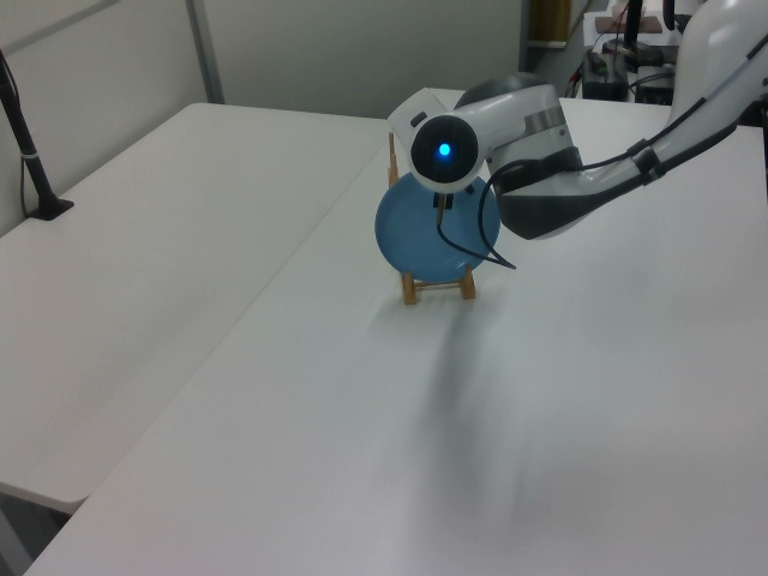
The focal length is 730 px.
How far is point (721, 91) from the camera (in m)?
0.73
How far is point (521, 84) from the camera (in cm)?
78.1
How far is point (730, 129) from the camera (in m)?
0.75
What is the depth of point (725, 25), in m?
0.71
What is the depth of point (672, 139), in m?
0.76
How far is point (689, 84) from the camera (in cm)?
74.0
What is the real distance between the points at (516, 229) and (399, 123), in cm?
20.8
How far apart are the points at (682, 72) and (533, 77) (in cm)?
15.0
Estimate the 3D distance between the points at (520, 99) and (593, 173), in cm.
11.5
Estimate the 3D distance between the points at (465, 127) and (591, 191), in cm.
15.5
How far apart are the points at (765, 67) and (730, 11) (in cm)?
6.5
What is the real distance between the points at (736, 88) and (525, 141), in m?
0.21
